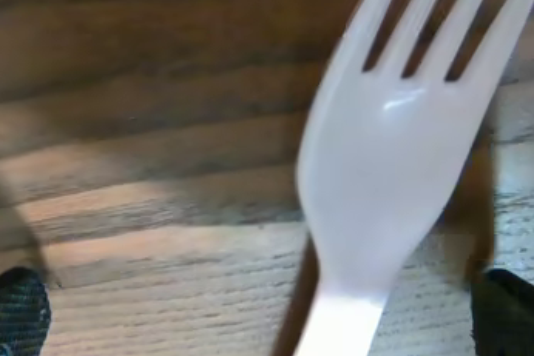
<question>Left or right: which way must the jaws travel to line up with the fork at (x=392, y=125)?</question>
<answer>right</answer>
